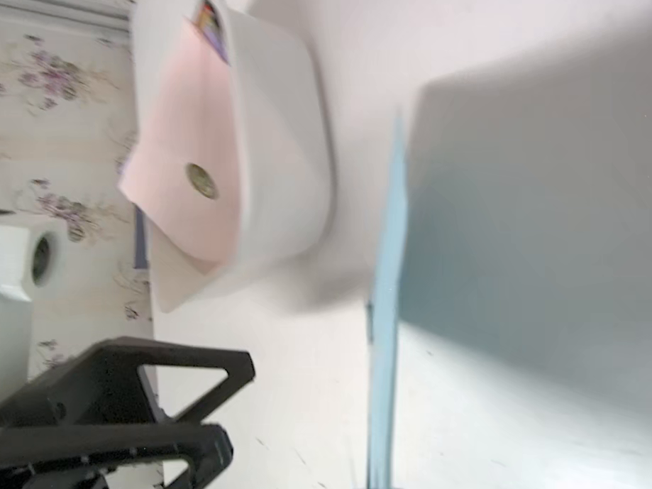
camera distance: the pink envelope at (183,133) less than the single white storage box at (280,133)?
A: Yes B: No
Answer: B: No
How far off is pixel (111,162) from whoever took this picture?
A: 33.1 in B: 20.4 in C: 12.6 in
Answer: A: 33.1 in
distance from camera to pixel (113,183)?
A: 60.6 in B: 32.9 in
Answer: B: 32.9 in
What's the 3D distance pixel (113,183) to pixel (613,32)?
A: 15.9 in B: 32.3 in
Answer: B: 32.3 in
